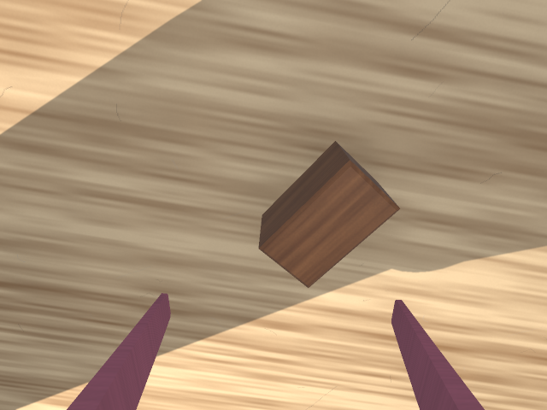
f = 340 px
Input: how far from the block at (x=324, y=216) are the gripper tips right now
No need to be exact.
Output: Around 5 cm.
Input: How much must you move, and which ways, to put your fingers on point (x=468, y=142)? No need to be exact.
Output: Right: 9 cm, up: 7 cm, forward: 3 cm.
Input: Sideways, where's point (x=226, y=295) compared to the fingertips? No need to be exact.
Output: Left: 3 cm.
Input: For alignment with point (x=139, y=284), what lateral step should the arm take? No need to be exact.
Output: Left: 8 cm.
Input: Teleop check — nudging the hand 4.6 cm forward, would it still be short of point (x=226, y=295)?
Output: No.
